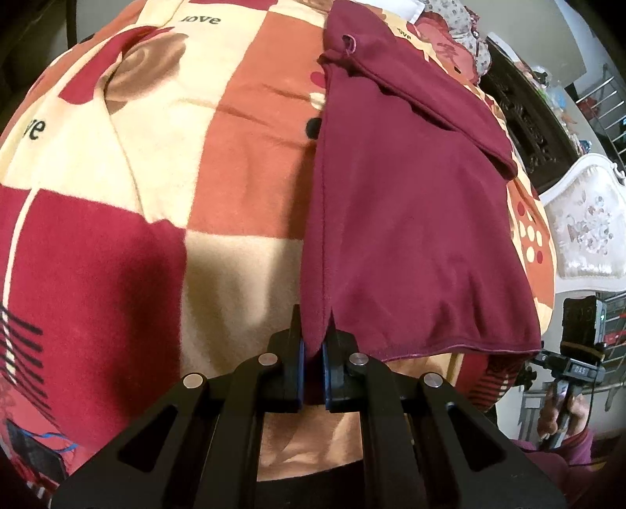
Prompt: Judging from the image, how far is the maroon garment at column 411, row 204 from point column 350, row 442? I need it in m. Digits only.
Response: 0.203

Prompt: Judging from the image, how far is the sleeve at column 423, row 90 from the patterned blanket at column 176, row 156? I need it in m. Digits only.
Response: 0.300

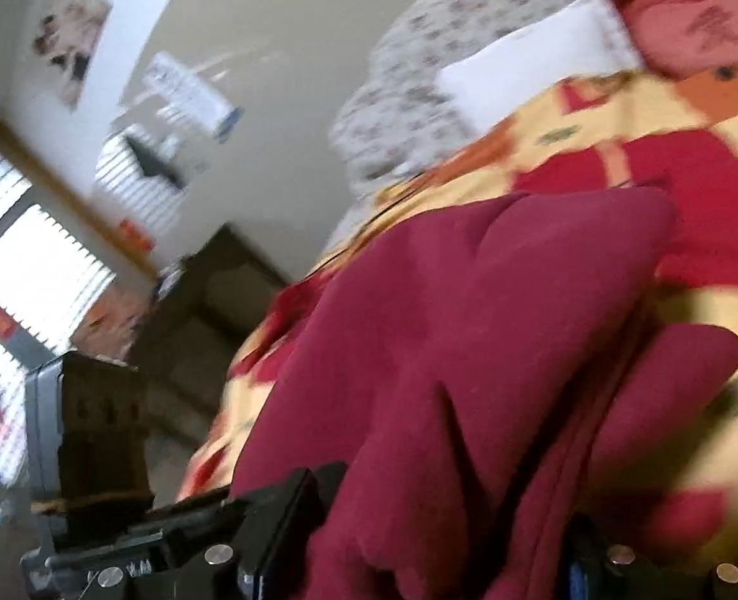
Prompt: Judging from the image, how far is point column 222, row 248 from point column 659, row 427? I need it in m. Digits only.
Response: 1.957

Prompt: Judging from the image, how far is point column 200, row 209 from point column 285, row 203? I need it in m. Digits only.
Response: 0.531

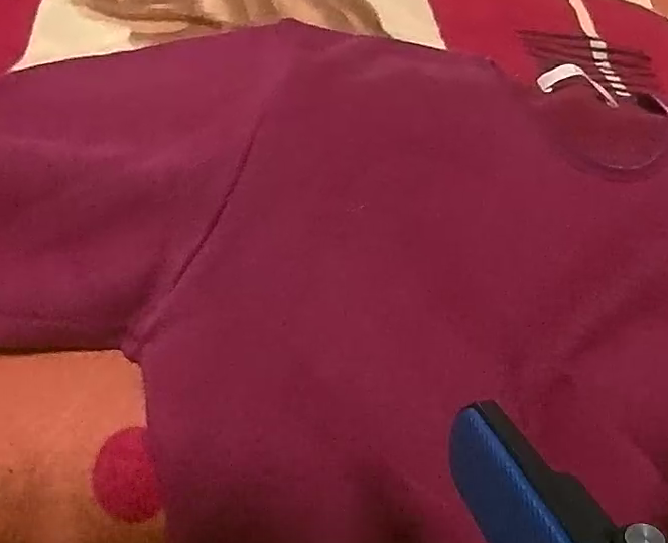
Prompt: Judging from the image, how far is the dark red long-sleeved knit sweater at column 452, row 266 from point column 210, row 505? I need it in m. Digits only.
Response: 0.119

Prompt: Judging from the image, how far is point column 246, row 522 from point column 528, row 264? I need it in m. Digits only.
Response: 0.140

